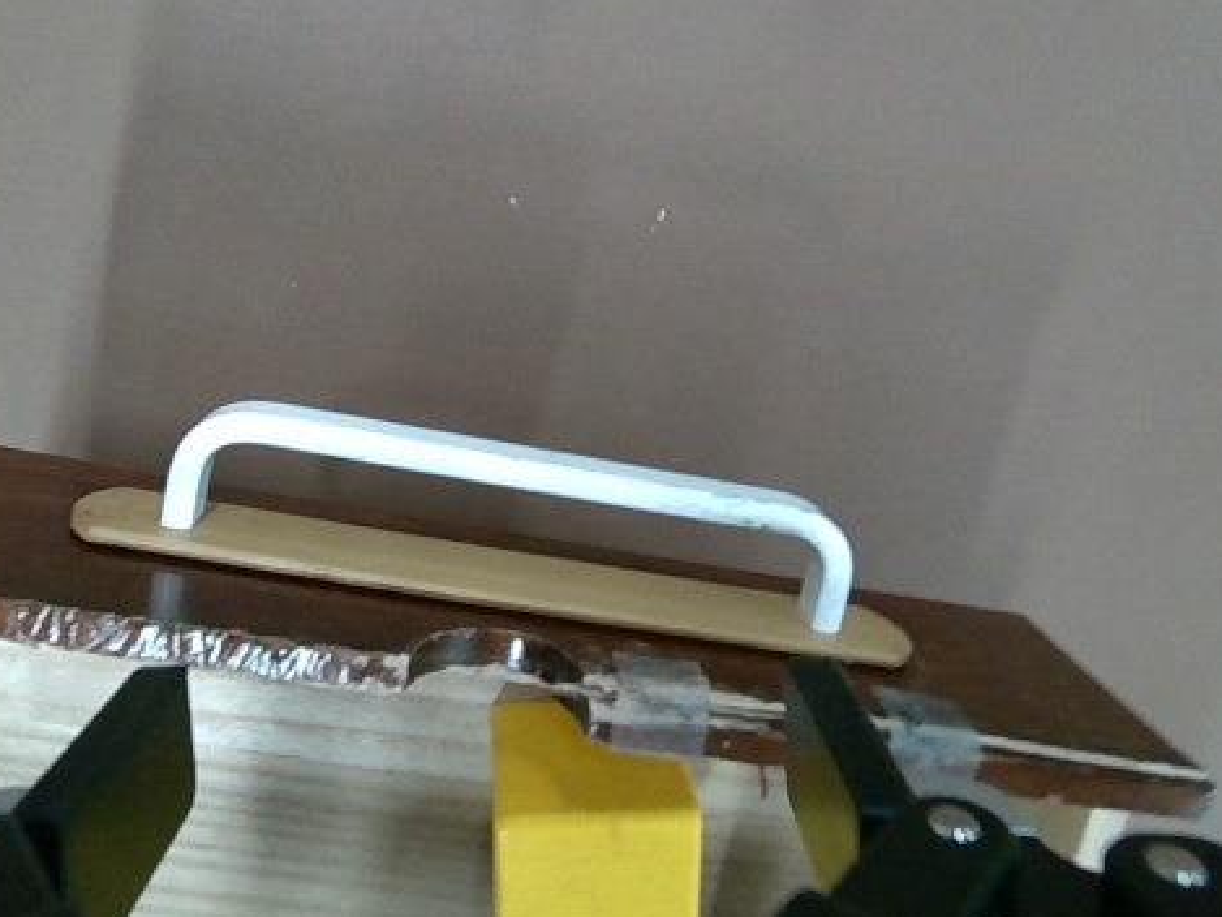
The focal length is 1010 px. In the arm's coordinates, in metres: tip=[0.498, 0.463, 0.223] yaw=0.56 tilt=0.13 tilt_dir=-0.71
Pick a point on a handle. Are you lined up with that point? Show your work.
Handle: pixel (511, 478)
Going straight down, the gripper lands at: (494, 491)
Gap right in the image ≈ 0.004 m
Gap up in the image ≈ 0.003 m
Image right, in the arm's axes = (cos(yaw), sin(yaw)) = (cos(0.56), sin(0.56)) = (0.847, 0.531)
Image up, in the arm's axes = (-sin(yaw), cos(yaw)) = (-0.531, 0.847)
Move = gap right × image right + gap up × image up = 0.004 × (0.847, 0.531) + 0.003 × (-0.531, 0.847) = (0.002, 0.005) m
New position = tip + move = (0.498, 0.463) + (0.002, 0.005) = (0.500, 0.468) m
Distance to move = √(0.002² + 0.005²) = 0.005 m
Lined up (within 0.02 m)? 0.005 < 0.02, so yes
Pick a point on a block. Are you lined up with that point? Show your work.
Block: pixel (597, 829)
Going straight down, the gripper lands at: (494, 491)
Gap right in the image ≈ 0.022 m
Gap up in the image ≈ -0.074 m
Image right, in the arm's axes = (cos(yaw), sin(yaw)) = (cos(0.56), sin(0.56)) = (0.847, 0.531)
Image up, in the arm's axes = (-sin(yaw), cos(yaw)) = (-0.531, 0.847)
Move = gap right × image right + gap up × image up = 0.022 × (0.847, 0.531) + (-0.074) × (-0.531, 0.847) = (0.058, -0.051) m
New position = tip + move = (0.498, 0.463) + (0.058, -0.051) = (0.556, 0.412) m
Distance to move = √(0.058² + (-0.051)²) = 0.077 m
Lined up (within 0.02 m)? 0.077 ≥ 0.02, so no
